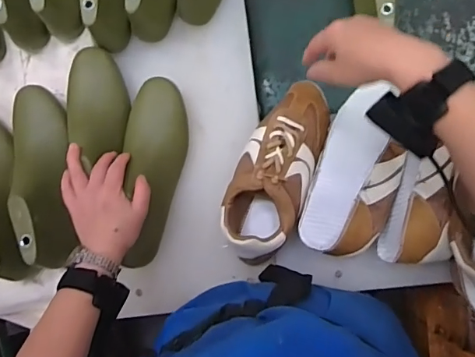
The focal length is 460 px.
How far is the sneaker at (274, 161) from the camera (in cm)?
59.7
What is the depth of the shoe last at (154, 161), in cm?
61.0
